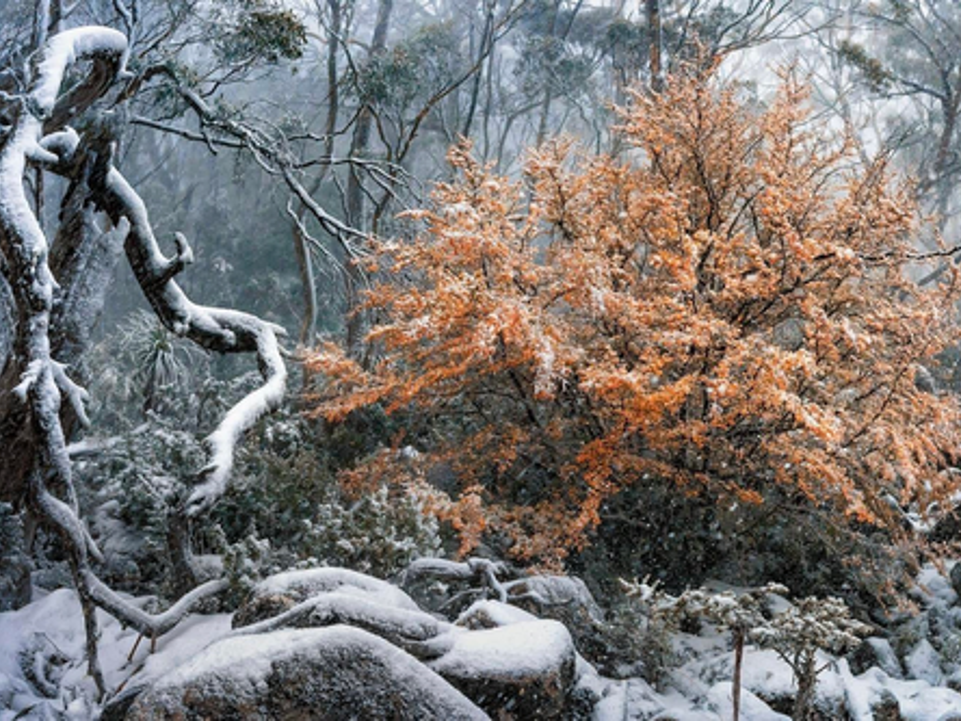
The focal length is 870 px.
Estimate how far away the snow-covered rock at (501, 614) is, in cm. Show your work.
Edge pixels: (454, 622), (538, 618)
Actual size ≈ 39.5 cm
Apparent size = √((538 − 454)² + (622 − 618)²) = 84 px
Distance = focal length × actual size ÷ apparent size = 870 × 39.5 ÷ 84 = 409.1 cm
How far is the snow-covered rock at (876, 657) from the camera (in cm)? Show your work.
Edge pixels: (846, 657), (903, 666)
Actual size ≈ 36.7 cm
Apparent size = √((903 − 846)² + (666 − 657)²) = 58 px
Distance = focal length × actual size ÷ apparent size = 870 × 36.7 ÷ 58 = 550.5 cm
